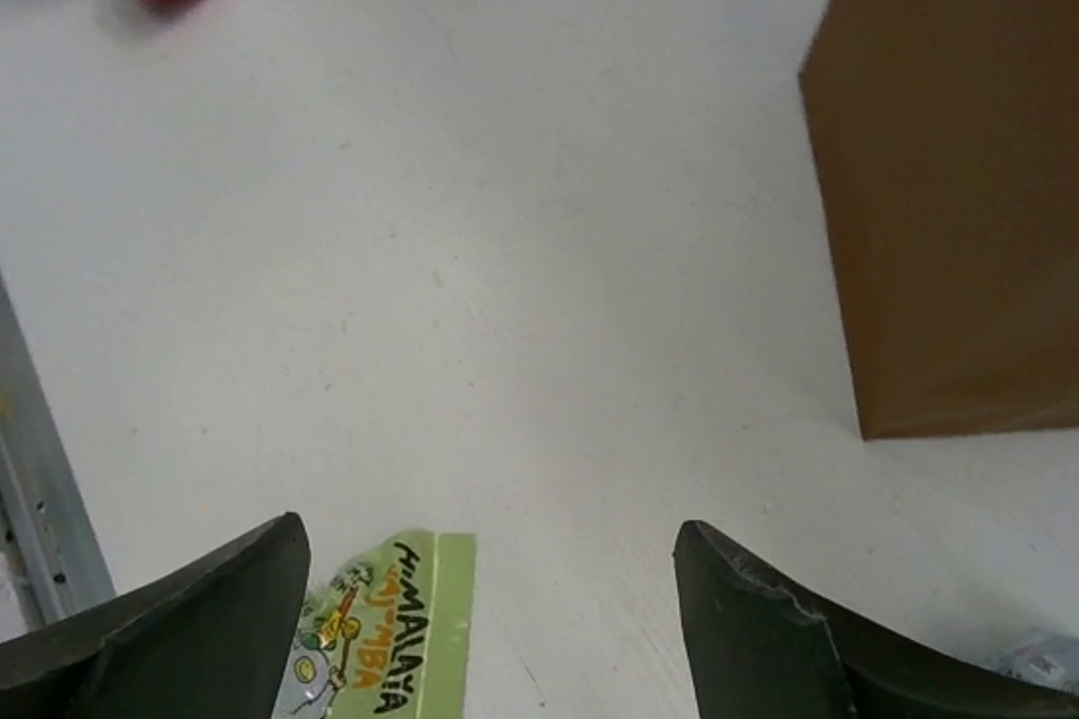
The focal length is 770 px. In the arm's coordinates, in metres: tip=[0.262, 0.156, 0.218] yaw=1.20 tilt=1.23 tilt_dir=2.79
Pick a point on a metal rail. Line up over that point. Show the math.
Metal rail: pixel (0, 422)
Spot straight below the gripper: (542, 642)
Error right in the picture ≈ -0.290 m
Error up in the picture ≈ 0.116 m
Picture right, in the arm's axes = (cos(yaw), sin(yaw)) = (cos(1.20), sin(1.20)) = (0.362, 0.932)
Picture up, in the arm's axes = (-sin(yaw), cos(yaw)) = (-0.932, 0.362)
Move = error right × picture right + error up × picture up = -0.290 × (0.362, 0.932) + 0.116 × (-0.932, 0.362) = (-0.213, -0.228) m
New position = tip + move = (0.262, 0.156) + (-0.213, -0.228) = (0.049, -0.072) m
Length of the move = √((-0.213)² + (-0.228)²) = 0.312 m
Lined up already (within 0.02 m)? 0.312 ≥ 0.02, so no
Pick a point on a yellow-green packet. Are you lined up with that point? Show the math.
Yellow-green packet: pixel (382, 629)
Spot straight below the gripper: (542, 642)
Error right in the picture ≈ -0.068 m
Error up in the picture ≈ 0.004 m
Picture right, in the arm's axes = (cos(yaw), sin(yaw)) = (cos(1.20), sin(1.20)) = (0.362, 0.932)
Picture up, in the arm's axes = (-sin(yaw), cos(yaw)) = (-0.932, 0.362)
Move = error right × picture right + error up × picture up = -0.068 × (0.362, 0.932) + 0.004 × (-0.932, 0.362) = (-0.028, -0.062) m
New position = tip + move = (0.262, 0.156) + (-0.028, -0.062) = (0.234, 0.094) m
Length of the move = √((-0.028)² + (-0.062)²) = 0.068 m
Lined up (within 0.02 m)? 0.068 ≥ 0.02, so no
